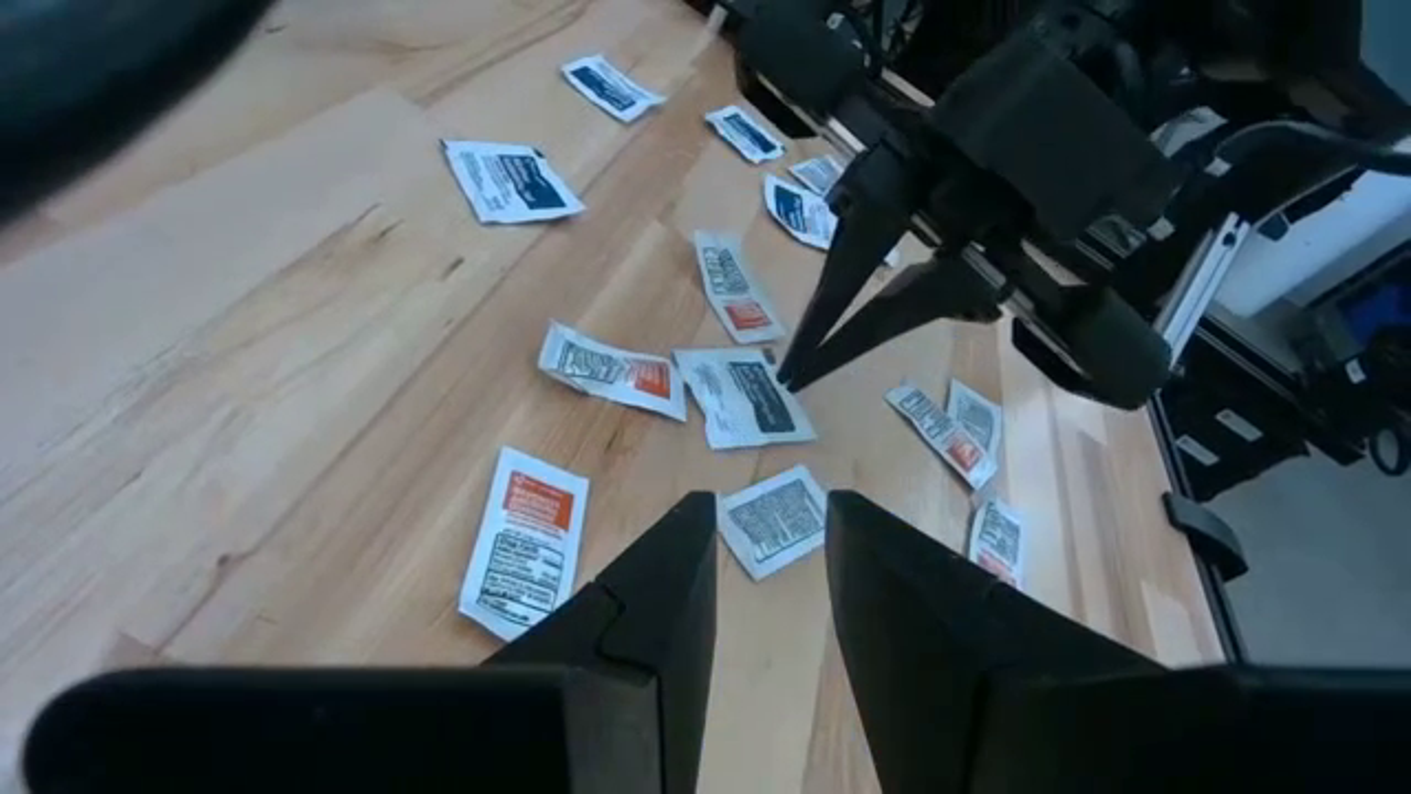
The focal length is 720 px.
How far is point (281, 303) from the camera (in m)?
0.22
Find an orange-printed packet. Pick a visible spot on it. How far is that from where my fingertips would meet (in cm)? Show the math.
Where the fingertips would meet: at (776, 528), depth ≈ 11.0 cm
Orange-printed packet: at (516, 585), depth ≈ 20.3 cm
Forward = object depth - fingertip depth = 20.3 - 11.0 = 9.3 cm
Right of the fingertips ≈ -6.5 cm
Down from the fingertips ≈ 3.3 cm
Distance = sqrt(forward^2 + right^2 + down^2) = sqrt(9.3^2 + (-6.5)^2 + 3.3^2) = 11.8 cm
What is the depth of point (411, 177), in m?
0.29
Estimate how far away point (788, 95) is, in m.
0.24
